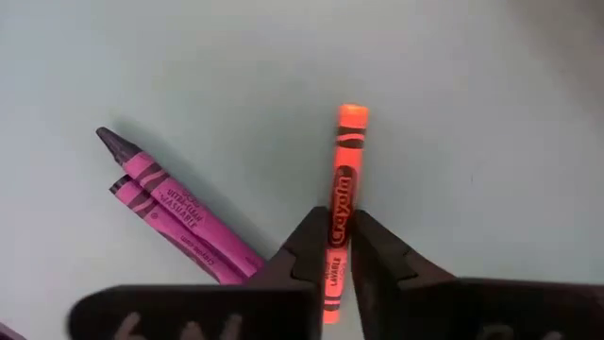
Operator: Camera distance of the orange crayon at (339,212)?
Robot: 10.2 centimetres or so.
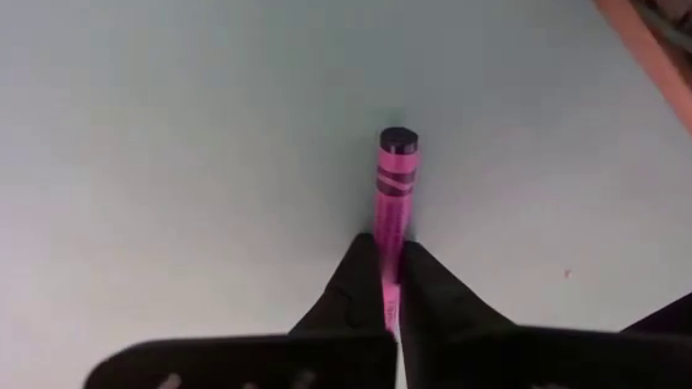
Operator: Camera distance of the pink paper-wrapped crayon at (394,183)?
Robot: 8.8 centimetres or so.
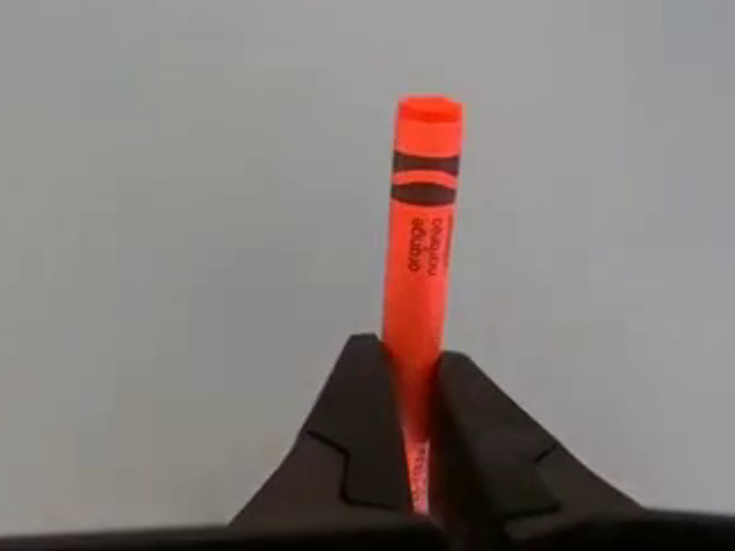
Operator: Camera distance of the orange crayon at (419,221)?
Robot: 9.5 centimetres or so.
